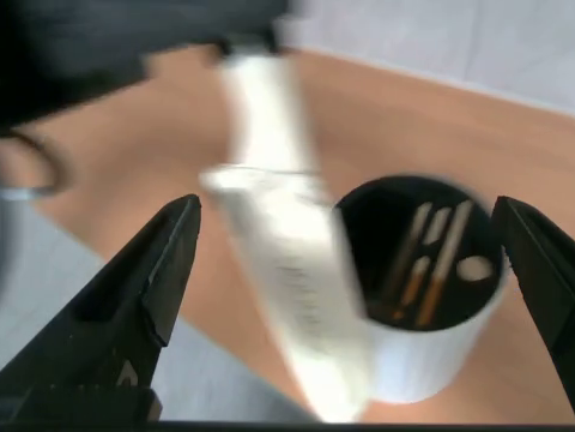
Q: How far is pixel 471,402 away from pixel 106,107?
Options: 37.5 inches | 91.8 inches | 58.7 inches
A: 37.5 inches
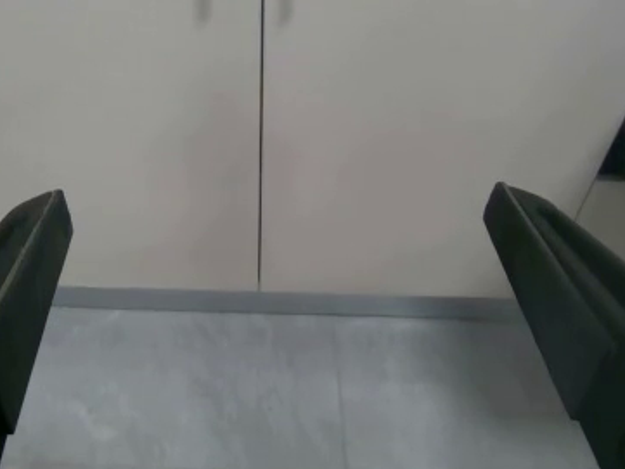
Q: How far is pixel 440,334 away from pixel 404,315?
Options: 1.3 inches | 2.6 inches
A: 2.6 inches
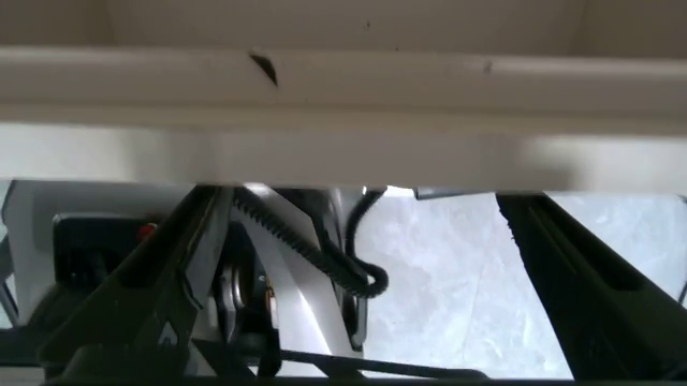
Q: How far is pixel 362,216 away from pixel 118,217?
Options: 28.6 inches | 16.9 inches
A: 16.9 inches
